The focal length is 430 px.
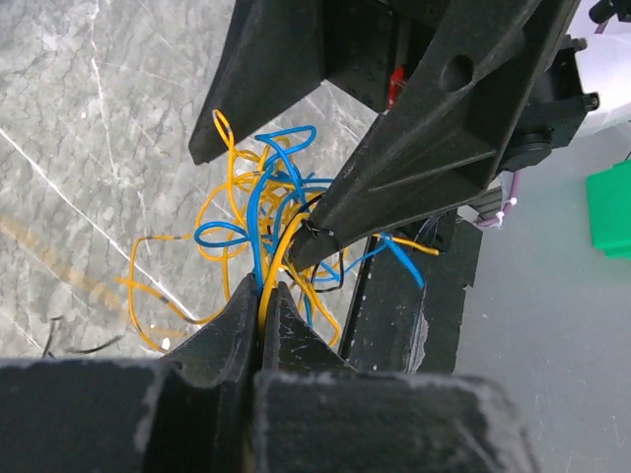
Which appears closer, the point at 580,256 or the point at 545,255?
the point at 545,255

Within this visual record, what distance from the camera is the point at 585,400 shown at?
49.6 centimetres

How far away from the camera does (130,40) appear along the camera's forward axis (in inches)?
12.65

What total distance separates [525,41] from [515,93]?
1.6cm

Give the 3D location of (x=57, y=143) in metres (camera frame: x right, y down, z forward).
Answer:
(-0.177, -0.064, 0.279)

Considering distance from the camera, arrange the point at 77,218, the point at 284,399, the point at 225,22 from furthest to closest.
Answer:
the point at 225,22 → the point at 77,218 → the point at 284,399

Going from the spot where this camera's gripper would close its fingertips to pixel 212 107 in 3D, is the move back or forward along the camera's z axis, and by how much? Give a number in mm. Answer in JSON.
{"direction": "forward", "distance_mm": 25}

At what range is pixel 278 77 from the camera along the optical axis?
186mm

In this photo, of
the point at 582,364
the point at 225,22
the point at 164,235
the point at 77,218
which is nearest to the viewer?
the point at 77,218

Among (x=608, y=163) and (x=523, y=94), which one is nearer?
(x=523, y=94)

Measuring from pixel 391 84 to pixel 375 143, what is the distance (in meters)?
0.062

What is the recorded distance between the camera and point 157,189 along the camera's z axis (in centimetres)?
30.6

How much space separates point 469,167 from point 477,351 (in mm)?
314

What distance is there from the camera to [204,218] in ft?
1.050

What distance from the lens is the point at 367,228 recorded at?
0.158m

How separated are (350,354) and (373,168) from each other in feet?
0.828

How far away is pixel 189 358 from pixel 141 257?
23.3cm

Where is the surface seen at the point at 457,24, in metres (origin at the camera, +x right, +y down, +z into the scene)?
(0.037, -0.056, 0.115)

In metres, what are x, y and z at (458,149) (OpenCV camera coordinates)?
(0.049, -0.030, 0.151)

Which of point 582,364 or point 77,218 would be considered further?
point 582,364

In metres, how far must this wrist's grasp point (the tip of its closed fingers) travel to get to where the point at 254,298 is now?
0.027

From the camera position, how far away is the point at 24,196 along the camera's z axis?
261 millimetres

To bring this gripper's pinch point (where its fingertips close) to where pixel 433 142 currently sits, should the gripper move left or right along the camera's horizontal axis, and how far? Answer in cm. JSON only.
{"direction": "right", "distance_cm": 5.7}

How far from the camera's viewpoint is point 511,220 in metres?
0.499

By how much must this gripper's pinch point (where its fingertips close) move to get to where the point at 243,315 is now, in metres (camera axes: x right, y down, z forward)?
(-0.002, 0.001, -0.043)

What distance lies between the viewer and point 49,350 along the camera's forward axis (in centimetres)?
25.0

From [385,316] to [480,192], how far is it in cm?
23.2
